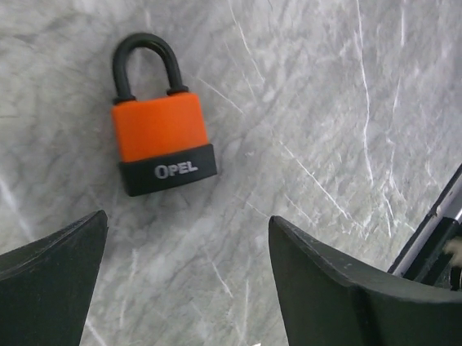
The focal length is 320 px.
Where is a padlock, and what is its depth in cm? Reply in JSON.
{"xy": [160, 136], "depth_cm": 14.6}
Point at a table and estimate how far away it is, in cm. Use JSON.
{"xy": [331, 108], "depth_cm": 21.4}
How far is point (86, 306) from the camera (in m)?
0.125
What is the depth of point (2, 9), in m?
0.130
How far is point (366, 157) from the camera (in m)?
0.237
